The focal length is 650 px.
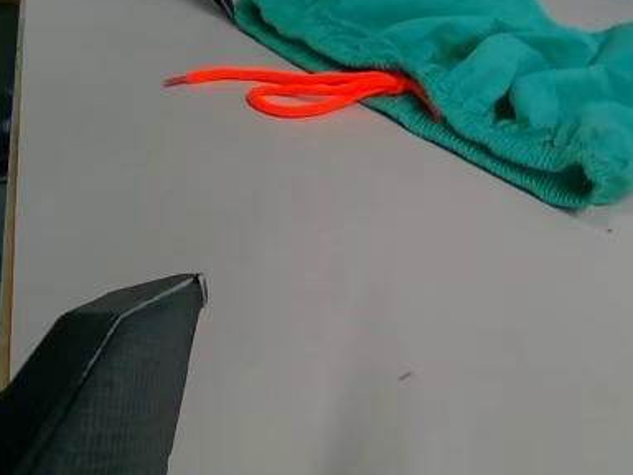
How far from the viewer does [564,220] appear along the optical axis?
0.985 feet

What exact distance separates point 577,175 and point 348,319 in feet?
0.589

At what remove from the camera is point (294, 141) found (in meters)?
0.299

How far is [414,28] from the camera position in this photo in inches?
14.95

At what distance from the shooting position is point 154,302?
8.6cm

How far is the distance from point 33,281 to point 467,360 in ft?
0.441

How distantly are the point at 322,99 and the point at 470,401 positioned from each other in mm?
193

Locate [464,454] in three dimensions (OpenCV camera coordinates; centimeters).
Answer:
(4.2, 6.2, 17.9)

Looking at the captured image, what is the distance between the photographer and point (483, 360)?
0.210 meters

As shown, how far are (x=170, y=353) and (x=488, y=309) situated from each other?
6.50 inches

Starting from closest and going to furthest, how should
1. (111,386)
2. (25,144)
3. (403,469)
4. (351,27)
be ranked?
(111,386) < (403,469) < (25,144) < (351,27)

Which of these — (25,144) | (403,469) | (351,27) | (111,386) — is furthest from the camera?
(351,27)

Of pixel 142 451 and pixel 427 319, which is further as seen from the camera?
pixel 427 319

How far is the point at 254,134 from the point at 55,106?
0.081 meters

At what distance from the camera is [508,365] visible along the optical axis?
0.210 m

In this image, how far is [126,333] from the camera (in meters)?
0.076

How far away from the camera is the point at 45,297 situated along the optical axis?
19.3 centimetres

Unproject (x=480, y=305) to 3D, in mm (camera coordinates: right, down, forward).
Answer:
(60, 25, 233)

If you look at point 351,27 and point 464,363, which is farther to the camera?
point 351,27

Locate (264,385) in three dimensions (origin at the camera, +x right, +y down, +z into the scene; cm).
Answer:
(-1.4, 4.2, 18.5)

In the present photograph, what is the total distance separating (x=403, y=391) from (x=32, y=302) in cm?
10.9

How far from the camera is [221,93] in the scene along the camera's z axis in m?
0.321

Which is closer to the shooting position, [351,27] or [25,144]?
[25,144]
